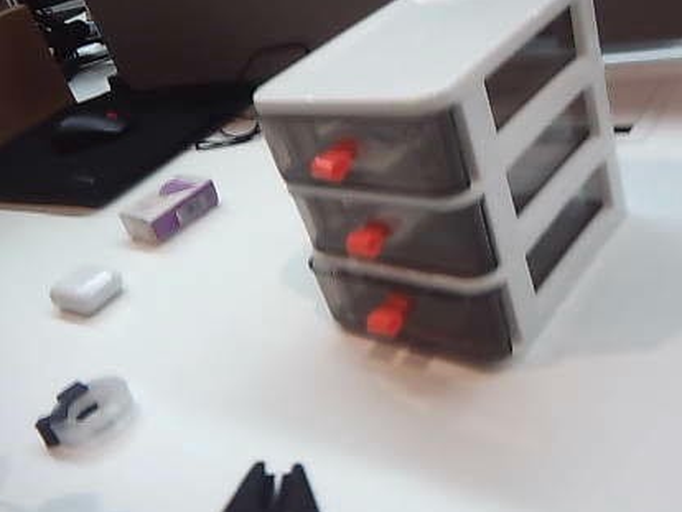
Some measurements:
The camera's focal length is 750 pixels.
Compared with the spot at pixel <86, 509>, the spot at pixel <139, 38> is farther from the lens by 61 centimeters.
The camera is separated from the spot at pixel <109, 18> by 104 centimeters.
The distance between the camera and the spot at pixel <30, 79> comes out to 114 centimeters.
